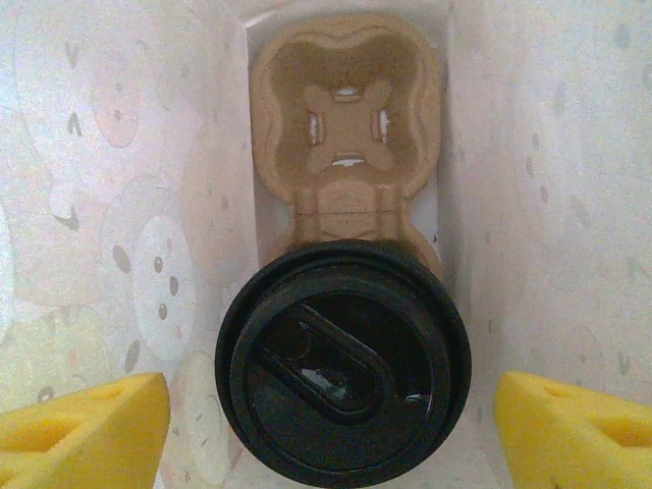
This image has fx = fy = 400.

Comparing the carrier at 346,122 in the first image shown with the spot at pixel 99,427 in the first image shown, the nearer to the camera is the spot at pixel 99,427 in the first image shown.
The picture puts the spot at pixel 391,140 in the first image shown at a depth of 25.5cm.
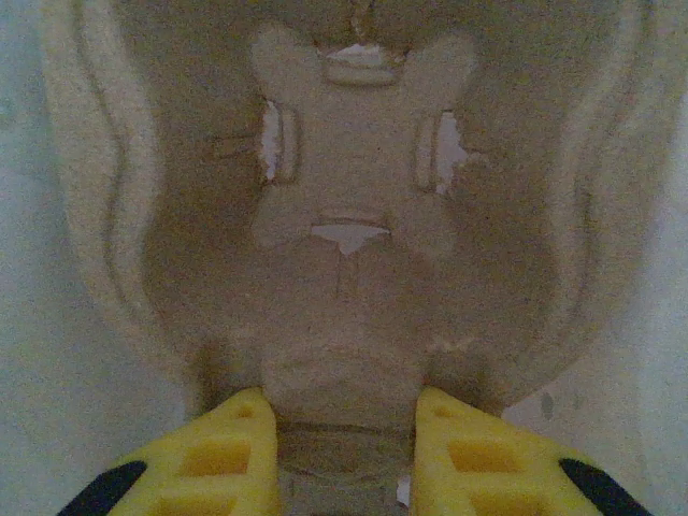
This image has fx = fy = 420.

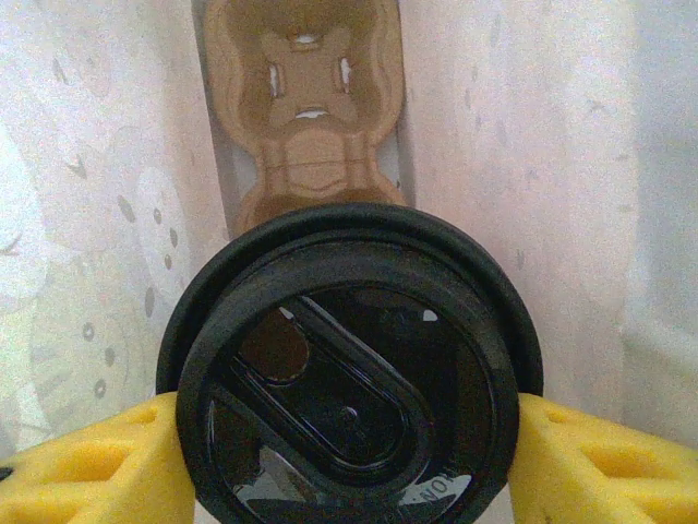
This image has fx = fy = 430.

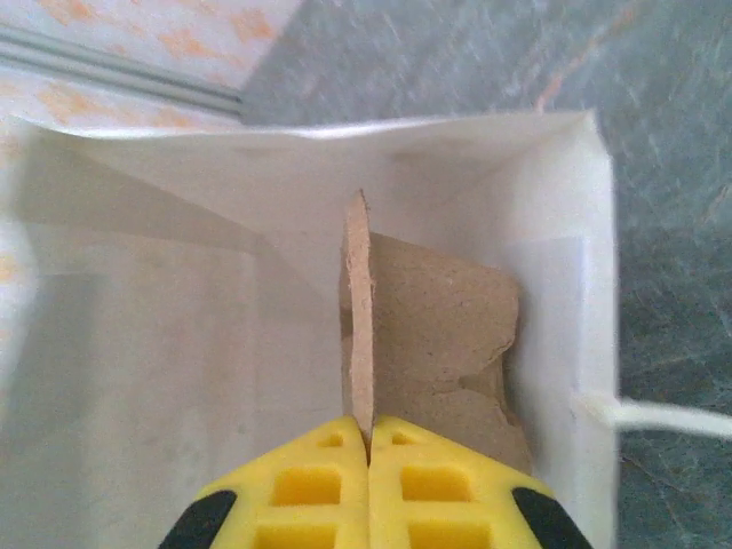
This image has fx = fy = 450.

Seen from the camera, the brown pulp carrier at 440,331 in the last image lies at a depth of 8.9cm.
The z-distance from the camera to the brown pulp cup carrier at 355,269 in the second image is 10.4cm.
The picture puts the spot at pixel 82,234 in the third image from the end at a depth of 7.6cm.
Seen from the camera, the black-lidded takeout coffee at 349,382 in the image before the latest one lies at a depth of 8.5cm.
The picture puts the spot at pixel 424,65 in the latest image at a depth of 34.1cm.
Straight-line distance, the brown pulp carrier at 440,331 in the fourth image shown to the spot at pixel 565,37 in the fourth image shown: 23.4cm.
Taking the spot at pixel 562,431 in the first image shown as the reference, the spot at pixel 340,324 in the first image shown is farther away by 6.1cm.
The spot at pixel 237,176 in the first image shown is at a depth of 20.4cm.
